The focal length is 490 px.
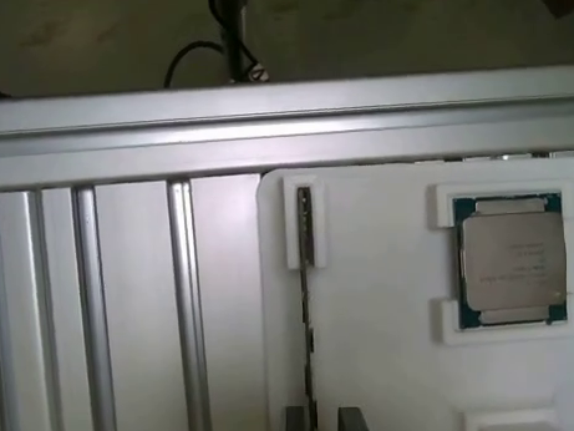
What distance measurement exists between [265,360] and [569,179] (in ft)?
0.488

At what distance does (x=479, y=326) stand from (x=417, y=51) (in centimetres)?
101.2

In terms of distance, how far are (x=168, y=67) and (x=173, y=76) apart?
0.068 ft

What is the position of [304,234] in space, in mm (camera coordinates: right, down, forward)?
(6, 7, 178)

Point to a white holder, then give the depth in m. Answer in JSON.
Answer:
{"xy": [387, 345], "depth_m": 0.202}

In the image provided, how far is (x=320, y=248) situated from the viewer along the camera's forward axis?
0.180m

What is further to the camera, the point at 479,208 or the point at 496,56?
the point at 496,56

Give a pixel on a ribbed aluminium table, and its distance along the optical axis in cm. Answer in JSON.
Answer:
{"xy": [77, 333], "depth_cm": 20.3}

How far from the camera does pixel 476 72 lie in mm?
219

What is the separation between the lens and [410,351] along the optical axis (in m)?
0.202

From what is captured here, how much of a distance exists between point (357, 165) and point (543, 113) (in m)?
0.088

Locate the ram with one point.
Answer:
(308,307)

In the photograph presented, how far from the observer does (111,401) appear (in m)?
0.204

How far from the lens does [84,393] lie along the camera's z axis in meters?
0.202

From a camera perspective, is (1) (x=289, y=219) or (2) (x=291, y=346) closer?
(1) (x=289, y=219)

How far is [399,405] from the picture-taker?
0.201m

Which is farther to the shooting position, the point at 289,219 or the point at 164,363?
the point at 164,363

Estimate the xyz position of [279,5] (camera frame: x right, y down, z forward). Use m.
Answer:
(-0.017, -0.458, 1.090)

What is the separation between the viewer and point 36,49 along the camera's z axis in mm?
1050

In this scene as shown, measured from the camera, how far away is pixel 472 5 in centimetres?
112.1

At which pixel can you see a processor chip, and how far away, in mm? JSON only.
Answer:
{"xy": [512, 259], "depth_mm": 194}
